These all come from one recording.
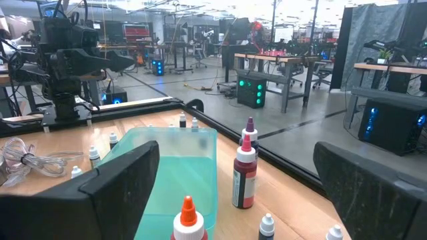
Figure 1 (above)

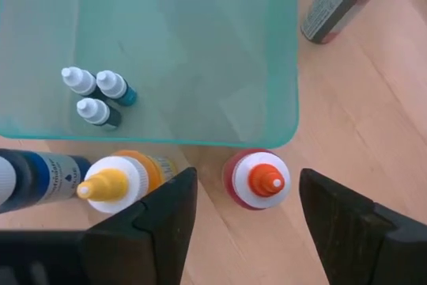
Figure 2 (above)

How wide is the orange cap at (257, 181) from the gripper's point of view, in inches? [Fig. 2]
roughly 0.6 inches
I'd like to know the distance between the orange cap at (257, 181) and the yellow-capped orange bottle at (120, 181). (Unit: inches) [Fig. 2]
roughly 2.4 inches
